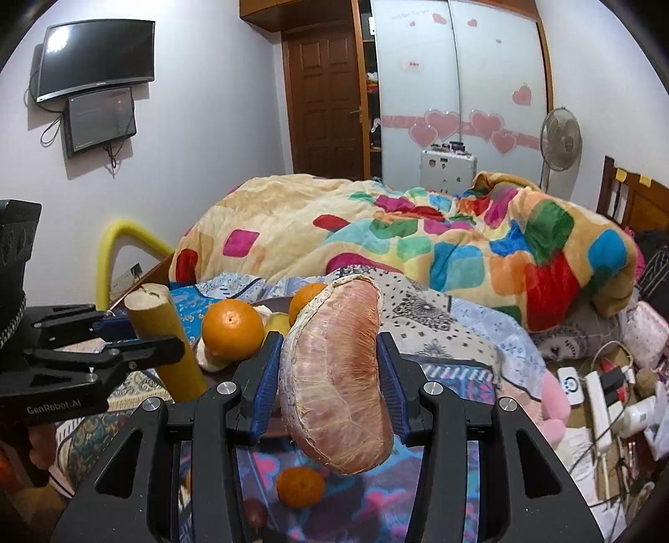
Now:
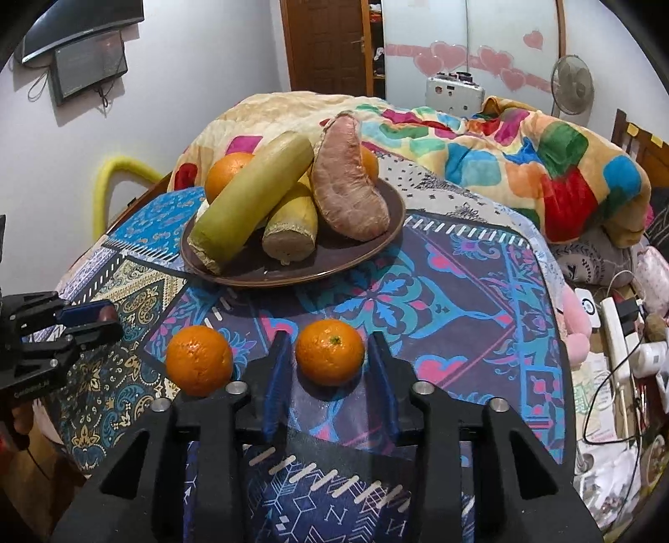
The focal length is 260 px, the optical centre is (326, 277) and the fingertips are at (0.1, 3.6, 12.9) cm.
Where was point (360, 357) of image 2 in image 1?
[321, 494]
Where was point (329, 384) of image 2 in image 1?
[299, 507]
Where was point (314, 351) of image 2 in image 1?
[289, 489]
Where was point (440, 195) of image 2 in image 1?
[411, 333]
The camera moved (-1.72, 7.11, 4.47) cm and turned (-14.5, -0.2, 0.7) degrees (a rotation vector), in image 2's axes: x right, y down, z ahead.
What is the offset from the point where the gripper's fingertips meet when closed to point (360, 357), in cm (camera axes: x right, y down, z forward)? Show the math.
In image 1: (321, 494)
Lens distortion: too large to triangulate
Depth by eye ≈ 11.5 cm
Right of the camera ≈ 1.6 cm
Down from the camera ≈ 3.7 cm
From the fingertips = (right, down, depth) - fingertips = (1.6, 3.7, 11.5) - (0.1, 3.6, 12.9) = (1.5, 0.1, -1.4) cm
Between the fingers? yes
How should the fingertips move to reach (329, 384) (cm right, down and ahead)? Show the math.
In image 1: (299, 507)
Lens distortion: too large to triangulate
Depth by eye ≈ 11.3 cm
Right of the camera ≈ 0.1 cm
Down from the camera ≈ 5.0 cm
From the fingertips = (right, down, depth) - fingertips = (0.1, 5.0, 11.3) - (0.1, 3.6, 12.9) = (0.0, 1.4, -1.6) cm
Between the fingers? yes
